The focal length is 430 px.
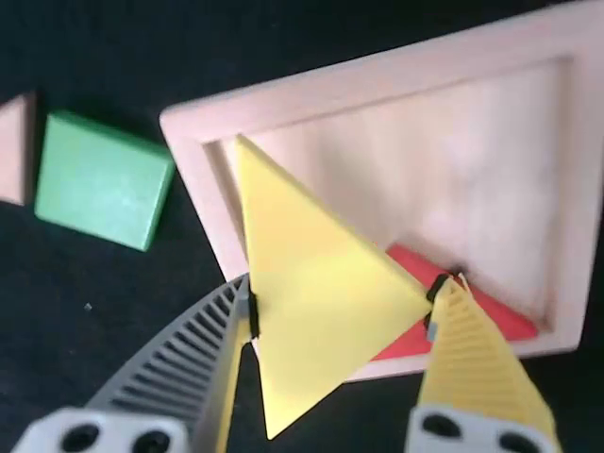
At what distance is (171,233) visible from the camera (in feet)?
0.507

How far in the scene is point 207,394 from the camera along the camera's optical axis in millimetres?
84

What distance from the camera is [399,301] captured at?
11.8cm

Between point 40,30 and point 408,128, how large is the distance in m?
0.112

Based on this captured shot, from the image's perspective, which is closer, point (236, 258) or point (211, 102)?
point (211, 102)

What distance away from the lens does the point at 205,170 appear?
14.1 cm

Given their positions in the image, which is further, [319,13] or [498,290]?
[498,290]

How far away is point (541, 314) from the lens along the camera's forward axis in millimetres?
178

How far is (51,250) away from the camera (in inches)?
6.17

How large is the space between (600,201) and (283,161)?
0.113 meters

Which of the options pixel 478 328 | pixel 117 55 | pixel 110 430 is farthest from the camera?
pixel 117 55

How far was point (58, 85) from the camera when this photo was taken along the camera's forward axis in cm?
12.8

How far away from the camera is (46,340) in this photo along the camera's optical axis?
179 millimetres

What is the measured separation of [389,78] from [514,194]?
2.45 inches

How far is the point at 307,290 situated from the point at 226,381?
0.114 ft

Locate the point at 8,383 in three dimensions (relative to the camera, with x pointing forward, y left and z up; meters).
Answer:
(0.192, 0.132, -0.070)

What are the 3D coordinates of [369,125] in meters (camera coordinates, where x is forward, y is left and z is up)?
(0.136, -0.022, 0.033)

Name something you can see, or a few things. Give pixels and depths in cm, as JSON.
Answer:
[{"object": "red triangle", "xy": [508, 321], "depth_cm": 17.4}, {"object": "green square", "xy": [102, 180], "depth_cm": 14.0}, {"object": "tan triangle", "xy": [14, 145], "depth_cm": 13.6}, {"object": "yellow triangle", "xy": [311, 284], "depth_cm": 11.9}]
